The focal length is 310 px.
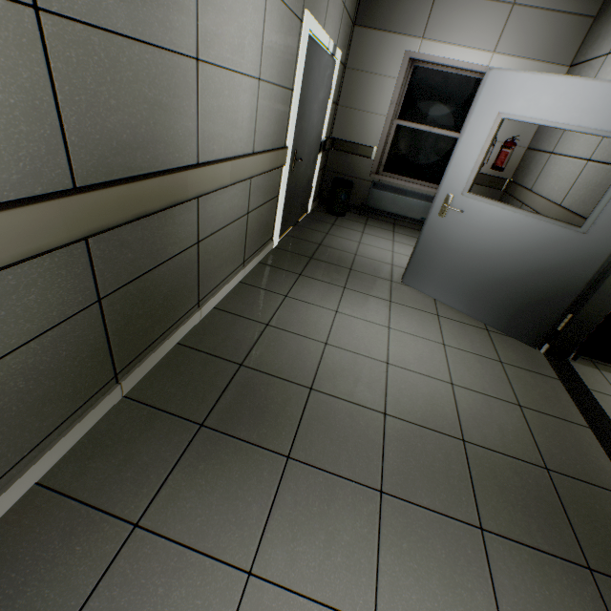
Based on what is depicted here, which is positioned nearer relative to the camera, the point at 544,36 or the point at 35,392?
the point at 35,392

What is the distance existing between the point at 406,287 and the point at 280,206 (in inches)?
68.4

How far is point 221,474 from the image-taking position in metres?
1.48

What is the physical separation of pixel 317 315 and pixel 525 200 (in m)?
3.48

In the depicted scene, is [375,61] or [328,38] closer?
[328,38]

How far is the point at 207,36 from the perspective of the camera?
1542 millimetres

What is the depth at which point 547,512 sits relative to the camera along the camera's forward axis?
5.34 ft

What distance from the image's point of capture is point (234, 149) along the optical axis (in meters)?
2.15

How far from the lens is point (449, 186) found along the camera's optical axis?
2.94m

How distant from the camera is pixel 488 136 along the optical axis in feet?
8.59

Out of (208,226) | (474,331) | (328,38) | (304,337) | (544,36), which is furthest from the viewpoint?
(544,36)

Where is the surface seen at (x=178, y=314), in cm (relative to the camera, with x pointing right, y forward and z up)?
(-87, 208, -6)

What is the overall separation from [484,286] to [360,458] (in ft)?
7.34

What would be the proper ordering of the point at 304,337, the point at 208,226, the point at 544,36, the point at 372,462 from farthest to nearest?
1. the point at 544,36
2. the point at 304,337
3. the point at 208,226
4. the point at 372,462

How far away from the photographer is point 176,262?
1.87 metres

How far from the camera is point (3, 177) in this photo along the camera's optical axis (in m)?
0.89

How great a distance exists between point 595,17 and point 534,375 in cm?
473

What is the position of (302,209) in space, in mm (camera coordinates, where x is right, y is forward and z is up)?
(-52, 4715, 1481)

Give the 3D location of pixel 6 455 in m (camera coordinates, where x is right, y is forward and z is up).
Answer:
(-1.13, 1.16, -0.57)

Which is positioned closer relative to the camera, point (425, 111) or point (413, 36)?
point (413, 36)

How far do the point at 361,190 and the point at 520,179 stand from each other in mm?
2421

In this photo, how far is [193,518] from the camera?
1305 mm

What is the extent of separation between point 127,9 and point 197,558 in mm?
2070
